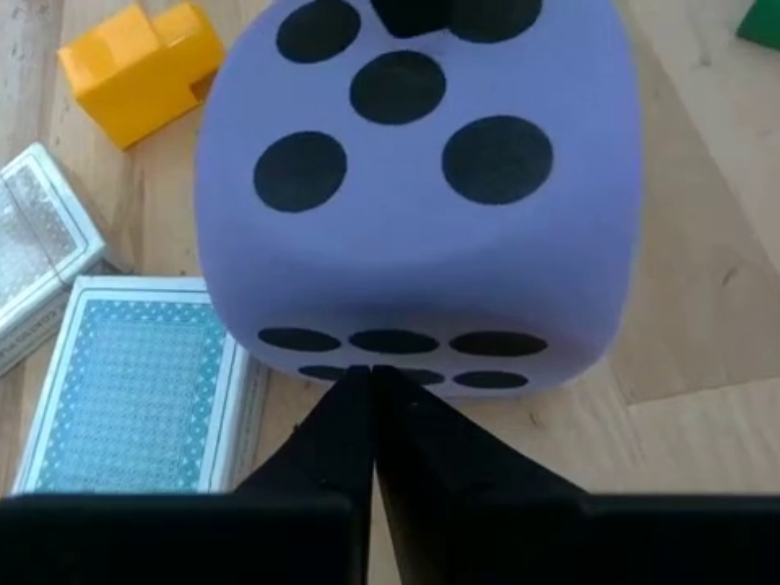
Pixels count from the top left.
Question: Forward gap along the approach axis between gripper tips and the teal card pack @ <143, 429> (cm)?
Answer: The teal card pack @ <143, 429>: 3 centimeters.

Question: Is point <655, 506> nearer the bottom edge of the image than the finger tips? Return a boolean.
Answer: True.

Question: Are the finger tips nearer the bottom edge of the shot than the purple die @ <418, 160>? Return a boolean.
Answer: True.

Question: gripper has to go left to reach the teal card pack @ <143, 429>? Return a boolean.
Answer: True

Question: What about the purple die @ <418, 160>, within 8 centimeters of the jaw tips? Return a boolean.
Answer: True

